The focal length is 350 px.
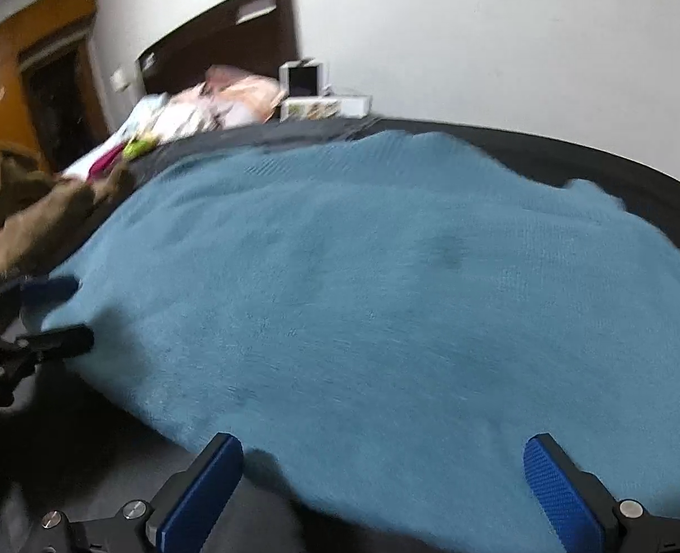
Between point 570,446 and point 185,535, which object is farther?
point 570,446

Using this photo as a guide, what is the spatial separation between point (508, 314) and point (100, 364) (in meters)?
0.22

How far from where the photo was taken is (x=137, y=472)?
122 mm

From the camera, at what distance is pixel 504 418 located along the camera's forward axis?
0.375 feet

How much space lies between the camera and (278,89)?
44.35 inches

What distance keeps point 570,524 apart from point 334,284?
148mm

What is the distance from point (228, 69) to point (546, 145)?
1.48 metres

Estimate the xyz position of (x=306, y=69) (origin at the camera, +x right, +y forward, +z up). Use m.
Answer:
(-0.126, 0.960, 0.665)

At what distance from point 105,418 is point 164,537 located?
5.09 inches

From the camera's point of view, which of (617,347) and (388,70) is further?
(388,70)

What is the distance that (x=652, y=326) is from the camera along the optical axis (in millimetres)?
127

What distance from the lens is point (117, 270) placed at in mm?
215

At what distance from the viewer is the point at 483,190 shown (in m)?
0.25

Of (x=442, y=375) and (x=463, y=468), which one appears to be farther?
(x=442, y=375)

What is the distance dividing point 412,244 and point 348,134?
29.7 centimetres

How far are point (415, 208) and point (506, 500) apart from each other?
0.18 metres

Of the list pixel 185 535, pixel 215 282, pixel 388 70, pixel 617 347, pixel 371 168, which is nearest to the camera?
pixel 185 535

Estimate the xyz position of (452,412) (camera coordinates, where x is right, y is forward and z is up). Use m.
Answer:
(0.043, 0.120, -0.052)

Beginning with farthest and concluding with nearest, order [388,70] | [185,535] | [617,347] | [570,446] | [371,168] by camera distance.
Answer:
[388,70]
[371,168]
[617,347]
[570,446]
[185,535]

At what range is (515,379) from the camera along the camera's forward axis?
0.411ft

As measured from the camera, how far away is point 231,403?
0.434ft

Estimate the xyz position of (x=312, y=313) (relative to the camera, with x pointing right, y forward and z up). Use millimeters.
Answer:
(-13, 162, -17)

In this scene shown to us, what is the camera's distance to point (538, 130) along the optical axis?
0.79m
